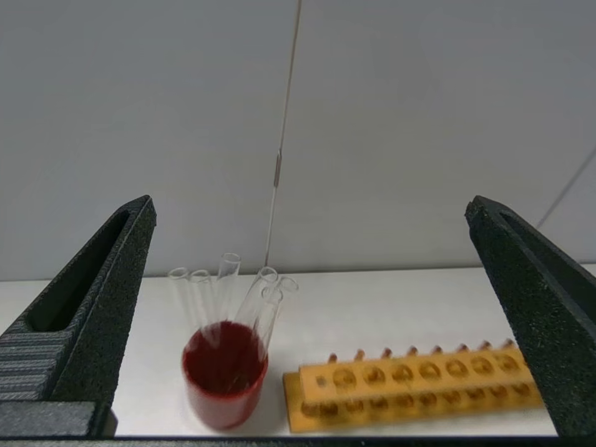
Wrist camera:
Q1. Estimate the distance that separates the spot at pixel (590,412) and the spot at pixel (532,306). [mm] Roughly is fine. Write numbers in words.
A1. twenty-five millimetres

Q2. Estimate the camera's range to the spot at pixel (532,306). [mm] Roughly is fine. Write numbers in words.
A2. ninety-six millimetres

Q3. What's the distance from my viewpoint to the spot at pixel (374,286) in mm? Roughly is fine. Write numbers in words.
A3. five hundred seventy-seven millimetres

Q4. How far is the spot at pixel (236,107) from where the picture was taken in mm? Roughly is fine. Write numbers in words.
A4. four hundred three millimetres

Q5. Please report the distance between the lens and the spot at pixel (375,239). [mm] Roughly is fine. Write numbers in words.
A5. five hundred sixty-six millimetres

Q6. What's the distance between the spot at pixel (487,168) and the spot at pixel (374,286) in mm? Roughly is fine. Write numbers in words.
A6. two hundred thirteen millimetres

Q7. How far back from the lens is the spot at pixel (487,168) in mm? Roughly is fine. Write numbers in words.
A7. five hundred five millimetres

